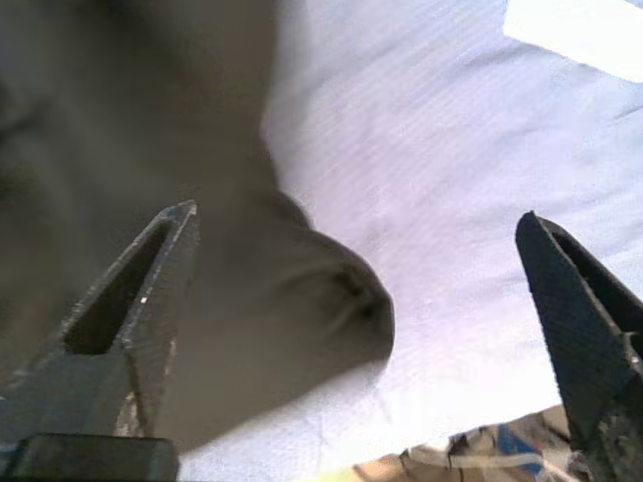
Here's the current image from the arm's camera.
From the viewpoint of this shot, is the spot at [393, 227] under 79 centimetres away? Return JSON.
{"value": true}
